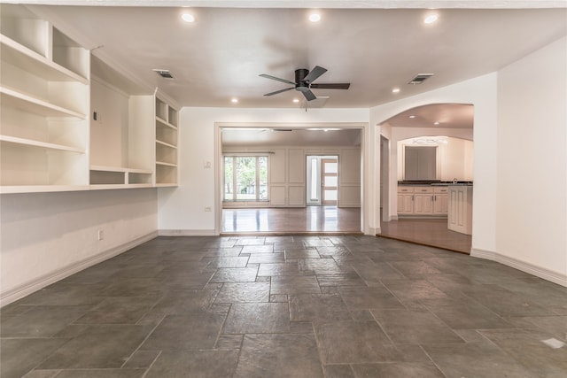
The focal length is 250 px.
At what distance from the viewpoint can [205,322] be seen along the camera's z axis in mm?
1821

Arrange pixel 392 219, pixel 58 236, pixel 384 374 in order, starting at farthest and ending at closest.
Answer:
1. pixel 392 219
2. pixel 58 236
3. pixel 384 374

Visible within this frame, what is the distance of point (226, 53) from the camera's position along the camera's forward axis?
2717 millimetres

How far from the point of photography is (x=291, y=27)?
7.34 ft

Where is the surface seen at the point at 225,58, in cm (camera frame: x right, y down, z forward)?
(-67, -150, 284)

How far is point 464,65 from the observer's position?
304cm

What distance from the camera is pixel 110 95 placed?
3.48 metres

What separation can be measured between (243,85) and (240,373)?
344 cm

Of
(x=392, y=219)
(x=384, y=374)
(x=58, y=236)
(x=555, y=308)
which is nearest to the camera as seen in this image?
(x=384, y=374)

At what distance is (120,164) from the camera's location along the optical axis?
3699mm

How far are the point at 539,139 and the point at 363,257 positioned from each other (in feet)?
7.85

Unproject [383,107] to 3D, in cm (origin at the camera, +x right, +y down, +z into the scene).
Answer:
(189, -154, 466)

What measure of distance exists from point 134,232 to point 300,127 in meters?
3.52

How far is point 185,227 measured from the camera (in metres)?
4.82

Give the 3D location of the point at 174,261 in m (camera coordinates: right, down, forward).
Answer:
(-1.43, 0.96, 3.24)

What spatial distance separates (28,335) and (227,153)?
8.80 m

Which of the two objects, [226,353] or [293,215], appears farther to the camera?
[293,215]

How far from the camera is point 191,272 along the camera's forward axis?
9.37ft

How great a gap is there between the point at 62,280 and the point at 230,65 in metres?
3.04

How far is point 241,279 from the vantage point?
104 inches

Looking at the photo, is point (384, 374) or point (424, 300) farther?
point (424, 300)

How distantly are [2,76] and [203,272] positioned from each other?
8.31ft

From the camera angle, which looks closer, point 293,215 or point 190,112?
point 190,112
